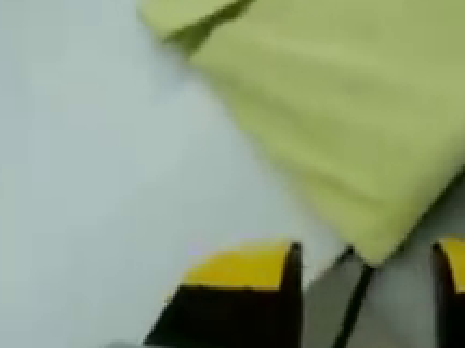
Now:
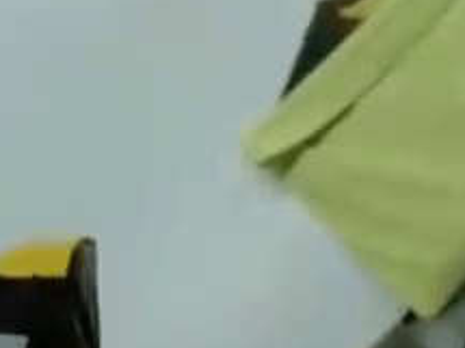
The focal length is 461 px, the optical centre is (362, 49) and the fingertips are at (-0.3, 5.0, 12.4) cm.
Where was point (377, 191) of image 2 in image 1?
[308, 85]
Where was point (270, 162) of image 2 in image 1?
[173, 36]
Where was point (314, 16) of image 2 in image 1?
out of view
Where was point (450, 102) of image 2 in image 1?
out of view
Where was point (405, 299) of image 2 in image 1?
[340, 230]
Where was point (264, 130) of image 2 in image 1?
out of view
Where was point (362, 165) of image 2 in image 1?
[290, 50]
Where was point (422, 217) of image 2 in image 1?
[367, 124]
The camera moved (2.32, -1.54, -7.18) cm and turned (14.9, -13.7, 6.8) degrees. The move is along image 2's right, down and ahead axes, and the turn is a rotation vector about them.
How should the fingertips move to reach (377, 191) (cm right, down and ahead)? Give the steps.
Match in image 1: (308, 85)
Lens distortion: small
Without the rotation = (308, 85) rotated by (-14.9, 13.7, -6.8) degrees = (432, 211)
Disparity in x = 432 - 377 = 55 px
Pixels from centre = 432 - 362 = 70 px
Depth = (focal length · move right - pixels from centre · move ahead) / disparity = (461 · 2.32 - 70 · (-7.18)) / 55 = (1069.52 - (-502.6)) / 55 = 1572.12 / 55 = 28.6 cm
Right of the camera ≈ 1.0 cm
Down from the camera ≈ 9.1 cm
Offset = (right, down, depth) - fingertips = (1.0, 9.1, 28.6) - (-0.3, 5.0, 12.4) = (1.3, 4.1, 16.2) cm
Between the fingers? no
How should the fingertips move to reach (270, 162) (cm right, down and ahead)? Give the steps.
Match in image 1: (173, 36)
Lens distortion: too large to triangulate
Estimated depth ≈ 29.9 cm
Right of the camera ≈ -6.2 cm
Down from the camera ≈ 7.6 cm
Offset = (right, down, depth) - fingertips = (-6.2, 7.6, 29.9) - (-0.3, 5.0, 12.4) = (-5.9, 2.6, 17.5) cm
Between the fingers? no
